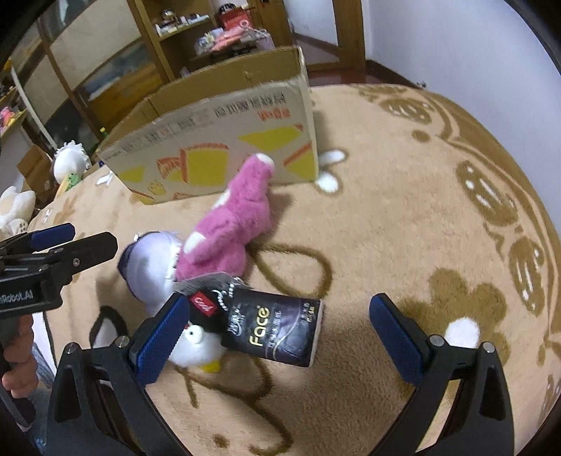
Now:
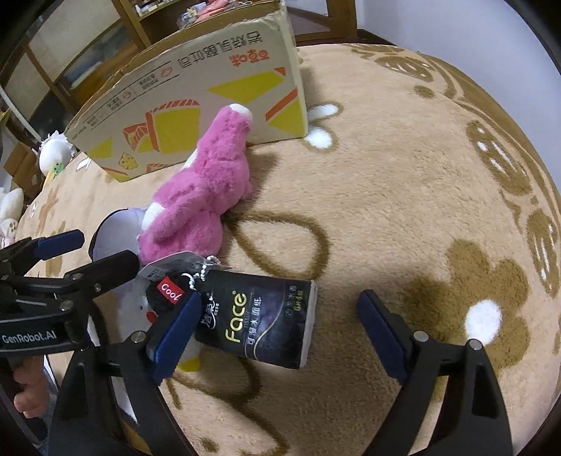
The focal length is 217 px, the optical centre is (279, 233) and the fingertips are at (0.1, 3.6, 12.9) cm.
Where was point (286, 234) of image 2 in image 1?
[298, 262]
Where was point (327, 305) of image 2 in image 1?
[329, 319]
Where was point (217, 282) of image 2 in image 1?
[243, 298]
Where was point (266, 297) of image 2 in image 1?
[285, 311]
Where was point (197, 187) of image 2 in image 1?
[231, 222]
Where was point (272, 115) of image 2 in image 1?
[289, 162]
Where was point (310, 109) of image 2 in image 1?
[321, 155]
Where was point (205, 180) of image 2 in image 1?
[237, 217]
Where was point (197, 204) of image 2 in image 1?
[230, 236]
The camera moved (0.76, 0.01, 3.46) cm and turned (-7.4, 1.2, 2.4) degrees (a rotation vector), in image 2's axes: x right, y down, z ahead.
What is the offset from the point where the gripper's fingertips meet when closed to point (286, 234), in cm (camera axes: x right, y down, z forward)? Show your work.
Same point in image 1: (298, 262)
Lens distortion: small
Without the rotation = (298, 262) rotated by (7.4, -1.2, -2.4) degrees = (294, 233)
Parallax in x = 294 - 286 = 8 px, too small to triangulate
Estimated depth ≈ 13.8 cm
Right of the camera = (x - centre x) · depth / focal length = (286 - 279) · 13.8 / 217 = 0.4 cm
Down from the camera = (y - centre y) · depth / focal length = (234 - 233) · 13.8 / 217 = 0.1 cm
From the fingertips = (right, down, depth) - fingertips = (0.4, 0.1, 13.8) - (0.1, 3.6, 12.9) = (0.3, -3.5, 0.9) cm
Between the fingers? no
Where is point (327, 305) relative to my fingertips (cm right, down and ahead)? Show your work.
Same point in image 1: (329, 319)
Lens distortion: too large to triangulate
Estimated depth ≈ 11.7 cm
Right of the camera ≈ 2.7 cm
Down from the camera ≈ 4.1 cm
From the fingertips = (right, down, depth) - fingertips = (2.7, 4.1, 11.7) - (0.1, 3.6, 12.9) = (2.6, 0.5, -1.2) cm
Between the fingers? maybe
